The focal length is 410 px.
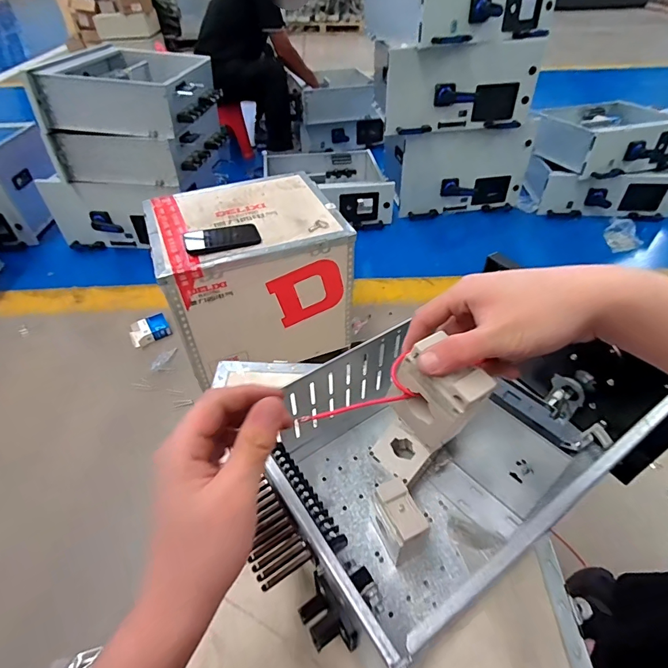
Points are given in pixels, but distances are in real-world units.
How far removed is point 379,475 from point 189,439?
0.34m

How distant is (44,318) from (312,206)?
1055 millimetres

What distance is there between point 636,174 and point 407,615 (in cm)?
202.3

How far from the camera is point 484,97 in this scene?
1.54 m

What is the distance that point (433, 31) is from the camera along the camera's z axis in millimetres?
1365

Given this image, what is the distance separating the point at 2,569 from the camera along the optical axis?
40.50 inches

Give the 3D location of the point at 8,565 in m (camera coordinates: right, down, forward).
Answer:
(-0.827, 0.589, 1.043)

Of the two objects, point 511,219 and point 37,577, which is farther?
point 511,219

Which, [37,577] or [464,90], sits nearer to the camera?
[37,577]

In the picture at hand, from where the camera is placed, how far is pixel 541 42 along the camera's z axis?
1.50m

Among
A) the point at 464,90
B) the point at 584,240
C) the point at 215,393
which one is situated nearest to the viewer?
the point at 215,393

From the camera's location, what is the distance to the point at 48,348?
4.454 feet

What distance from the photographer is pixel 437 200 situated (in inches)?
72.18

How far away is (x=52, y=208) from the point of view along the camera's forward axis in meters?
1.63

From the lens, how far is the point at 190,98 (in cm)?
145.2

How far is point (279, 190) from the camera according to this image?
109.7cm

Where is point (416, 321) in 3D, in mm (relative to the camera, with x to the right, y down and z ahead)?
(69, -11, 345)

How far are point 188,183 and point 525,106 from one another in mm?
1393

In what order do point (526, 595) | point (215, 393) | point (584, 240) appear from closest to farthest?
1. point (215, 393)
2. point (526, 595)
3. point (584, 240)

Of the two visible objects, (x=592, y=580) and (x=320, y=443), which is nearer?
(x=320, y=443)

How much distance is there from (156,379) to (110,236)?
78.4 centimetres

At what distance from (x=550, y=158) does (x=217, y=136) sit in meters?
1.43

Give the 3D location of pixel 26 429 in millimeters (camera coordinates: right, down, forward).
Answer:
(-914, 285, 1221)
